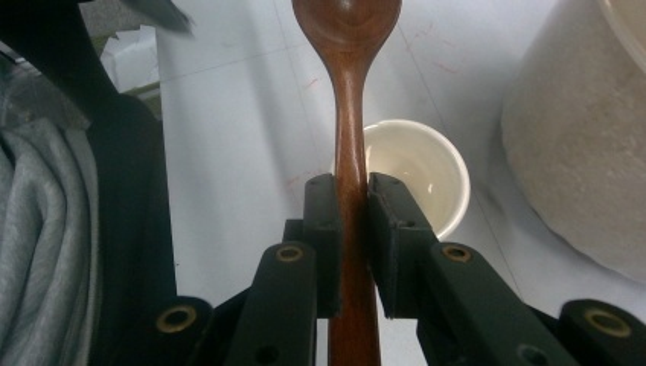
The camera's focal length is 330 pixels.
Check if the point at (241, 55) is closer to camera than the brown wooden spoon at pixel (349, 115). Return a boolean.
false

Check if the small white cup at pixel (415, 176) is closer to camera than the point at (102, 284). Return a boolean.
true

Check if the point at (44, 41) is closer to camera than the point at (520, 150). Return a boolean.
false

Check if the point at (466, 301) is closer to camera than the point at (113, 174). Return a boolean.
true

